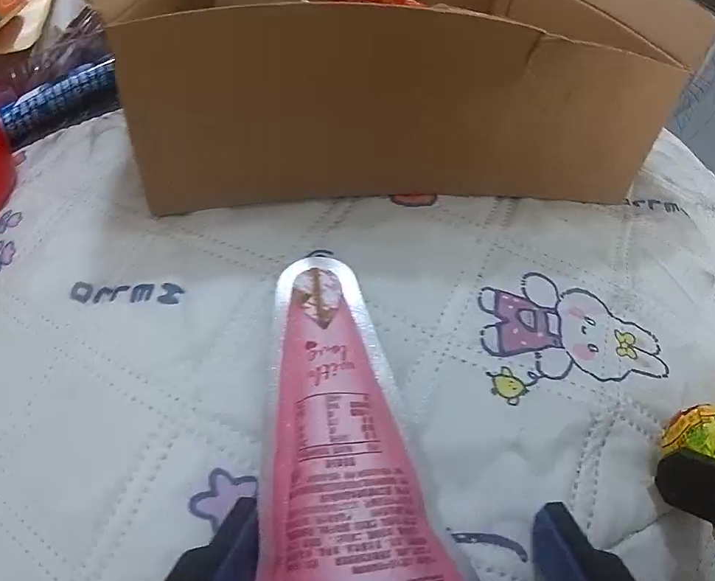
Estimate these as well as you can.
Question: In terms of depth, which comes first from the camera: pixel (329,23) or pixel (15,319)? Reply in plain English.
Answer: Pixel (329,23), I think.

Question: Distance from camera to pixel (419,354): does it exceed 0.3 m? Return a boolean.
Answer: False

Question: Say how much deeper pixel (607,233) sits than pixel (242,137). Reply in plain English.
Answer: By about 0.037 m.

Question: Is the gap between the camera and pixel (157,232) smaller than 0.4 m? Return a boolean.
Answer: True

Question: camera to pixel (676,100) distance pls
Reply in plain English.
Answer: 0.158 m or so.

